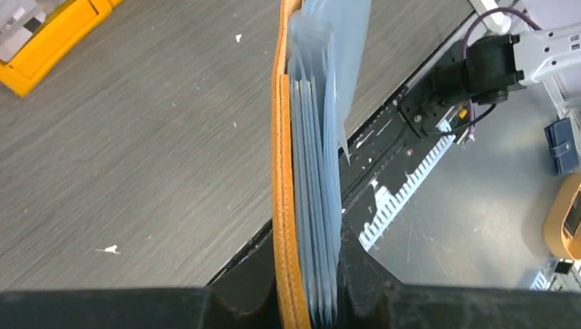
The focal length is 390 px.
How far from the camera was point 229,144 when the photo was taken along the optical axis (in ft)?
1.54

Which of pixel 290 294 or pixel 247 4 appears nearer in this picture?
pixel 290 294

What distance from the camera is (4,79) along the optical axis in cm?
34.1

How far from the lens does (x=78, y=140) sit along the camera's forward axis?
40.1 centimetres

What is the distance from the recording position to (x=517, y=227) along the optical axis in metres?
0.70

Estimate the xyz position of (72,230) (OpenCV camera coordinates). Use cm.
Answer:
(-21.2, 6.5, 39.2)

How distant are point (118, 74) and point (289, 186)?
1.312 feet

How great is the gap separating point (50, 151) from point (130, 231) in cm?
10.7

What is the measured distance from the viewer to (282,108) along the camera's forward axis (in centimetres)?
8.4

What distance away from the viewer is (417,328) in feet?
0.10

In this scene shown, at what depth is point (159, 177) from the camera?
0.43m

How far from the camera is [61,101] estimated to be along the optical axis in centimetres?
39.8

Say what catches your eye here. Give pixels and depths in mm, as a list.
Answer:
- bin tray (33,41): 354 mm
- pale blue pockets (317,140): 82 mm
- card holder (283,168): 79 mm

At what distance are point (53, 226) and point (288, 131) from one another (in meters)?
0.39

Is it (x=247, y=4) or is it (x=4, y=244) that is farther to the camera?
(x=247, y=4)

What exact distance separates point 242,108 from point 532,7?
25.17 inches

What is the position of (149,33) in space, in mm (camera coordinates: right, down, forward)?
(-152, -142, 439)

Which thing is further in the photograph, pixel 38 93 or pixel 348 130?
pixel 348 130
